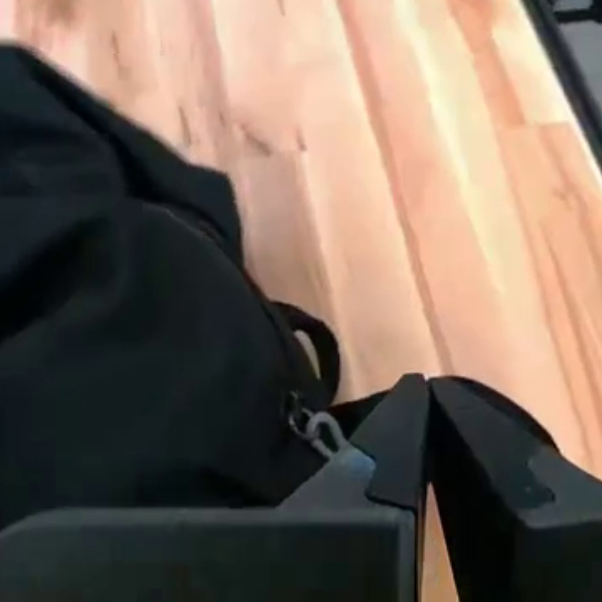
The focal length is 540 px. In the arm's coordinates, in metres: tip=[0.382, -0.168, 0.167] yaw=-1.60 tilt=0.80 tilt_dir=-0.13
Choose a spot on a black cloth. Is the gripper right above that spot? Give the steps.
Black cloth: pixel (77, 368)
Where the gripper would land: (368, 496)
Offset right in the image ≈ -0.093 m
Offset up in the image ≈ 0.020 m
Image right, in the arm's axes = (cos(yaw), sin(yaw)) = (cos(-1.60), sin(-1.60)) = (-0.029, -1.000)
Image up, in the arm's axes = (-sin(yaw), cos(yaw)) = (1.000, -0.029)
Move = offset right · image right + offset up · image up = -0.093 · (-0.029, -1.000) + 0.020 · (1.000, -0.029) = (0.023, 0.092) m
Goal = tip + move = (0.382, -0.168) + (0.023, 0.092) = (0.405, -0.076) m
Distance to move = √(0.023² + 0.092²) = 0.095 m
Lined up (within 0.02 m)? 0.095 ≥ 0.02, so no
